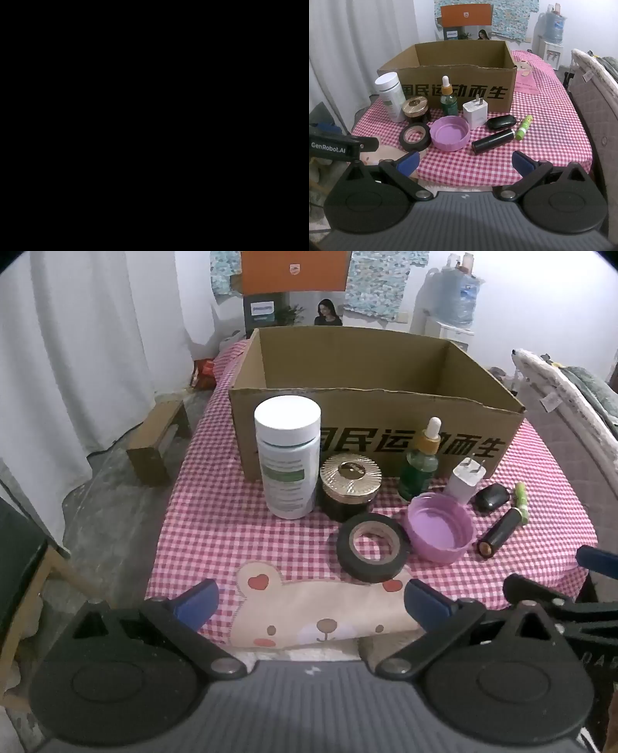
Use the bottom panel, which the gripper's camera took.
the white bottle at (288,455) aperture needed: 5 cm
